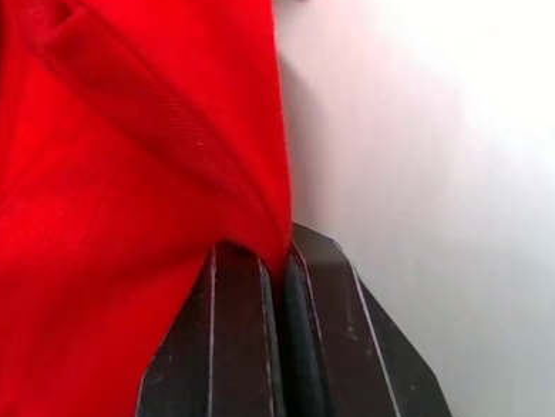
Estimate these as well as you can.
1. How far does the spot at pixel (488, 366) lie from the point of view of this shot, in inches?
3.7 inches
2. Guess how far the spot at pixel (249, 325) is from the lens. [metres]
0.066 metres
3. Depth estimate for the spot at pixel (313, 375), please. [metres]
0.063 metres
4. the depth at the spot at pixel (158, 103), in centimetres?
7.6 centimetres
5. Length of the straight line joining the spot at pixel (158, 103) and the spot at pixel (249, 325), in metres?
0.033 metres
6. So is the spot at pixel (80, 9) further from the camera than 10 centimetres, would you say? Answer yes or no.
no
